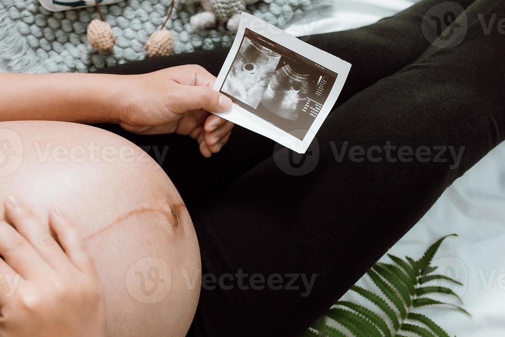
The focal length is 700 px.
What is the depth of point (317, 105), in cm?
61.6
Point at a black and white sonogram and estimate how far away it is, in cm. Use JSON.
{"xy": [278, 83], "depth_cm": 61.9}
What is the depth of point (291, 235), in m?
0.619
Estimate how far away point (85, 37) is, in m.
0.786
